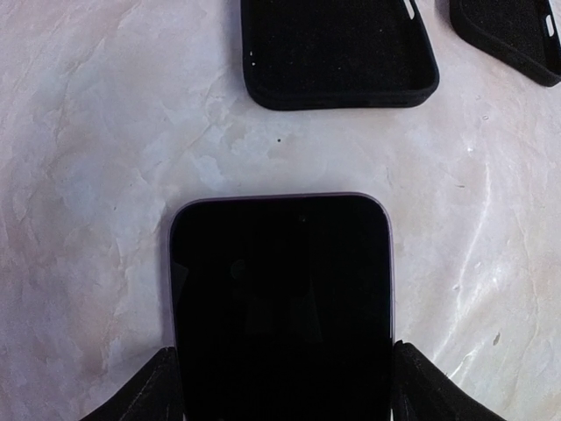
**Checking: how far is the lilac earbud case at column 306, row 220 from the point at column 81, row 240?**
I can't answer that: there isn't a lilac earbud case in the photo.

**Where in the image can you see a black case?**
column 337, row 53

